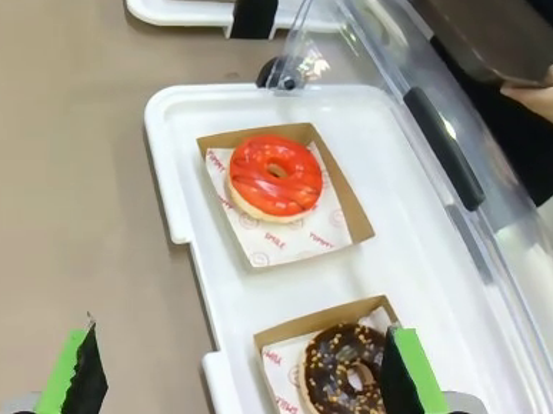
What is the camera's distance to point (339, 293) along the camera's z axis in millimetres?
461

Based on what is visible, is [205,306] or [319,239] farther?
[319,239]

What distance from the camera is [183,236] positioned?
0.422 meters

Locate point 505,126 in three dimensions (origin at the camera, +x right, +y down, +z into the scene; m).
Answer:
(0.326, -0.112, 0.680)

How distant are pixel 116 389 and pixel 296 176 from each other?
0.801ft

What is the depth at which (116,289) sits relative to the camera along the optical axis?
408 millimetres

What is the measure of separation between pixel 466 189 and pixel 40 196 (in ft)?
1.160

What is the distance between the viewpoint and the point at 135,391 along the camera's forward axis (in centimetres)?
36.7

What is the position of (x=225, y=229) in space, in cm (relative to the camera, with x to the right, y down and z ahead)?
(-4.6, 2.0, 45.9)

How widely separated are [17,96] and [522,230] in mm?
484

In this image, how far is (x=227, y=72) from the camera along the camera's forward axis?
0.592 meters

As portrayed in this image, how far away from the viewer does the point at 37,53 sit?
527 mm

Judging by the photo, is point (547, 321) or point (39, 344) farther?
point (39, 344)

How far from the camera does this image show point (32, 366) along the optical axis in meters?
0.352

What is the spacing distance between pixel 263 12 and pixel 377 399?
460 millimetres

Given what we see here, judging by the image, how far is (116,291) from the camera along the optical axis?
0.406m

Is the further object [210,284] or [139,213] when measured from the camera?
[139,213]
